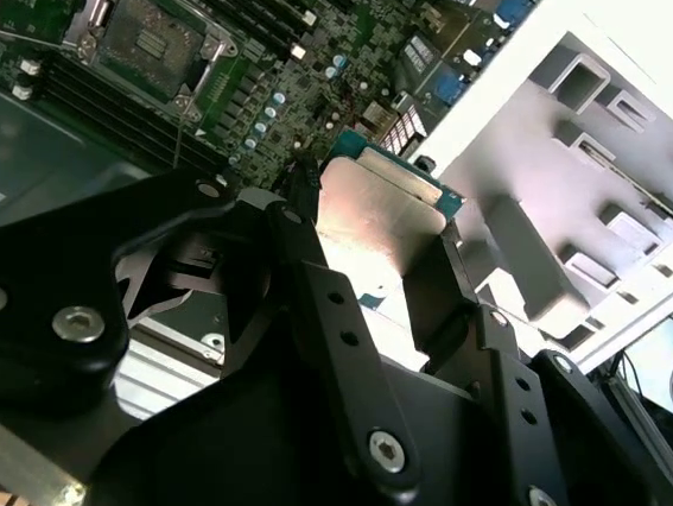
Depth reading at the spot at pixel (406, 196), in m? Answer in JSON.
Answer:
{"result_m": 0.146}
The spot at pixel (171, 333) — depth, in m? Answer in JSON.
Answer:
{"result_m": 0.263}
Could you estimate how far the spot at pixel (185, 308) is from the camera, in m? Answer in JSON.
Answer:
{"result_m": 0.287}
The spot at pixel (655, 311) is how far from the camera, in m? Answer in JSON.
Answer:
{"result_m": 0.462}
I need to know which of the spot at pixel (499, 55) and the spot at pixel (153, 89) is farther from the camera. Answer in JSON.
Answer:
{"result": "spot at pixel (153, 89)"}
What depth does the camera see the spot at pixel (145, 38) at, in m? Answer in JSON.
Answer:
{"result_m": 0.319}
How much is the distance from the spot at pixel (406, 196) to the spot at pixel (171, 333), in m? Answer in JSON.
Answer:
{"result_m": 0.175}
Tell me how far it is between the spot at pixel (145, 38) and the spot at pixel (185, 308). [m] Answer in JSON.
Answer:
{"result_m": 0.187}
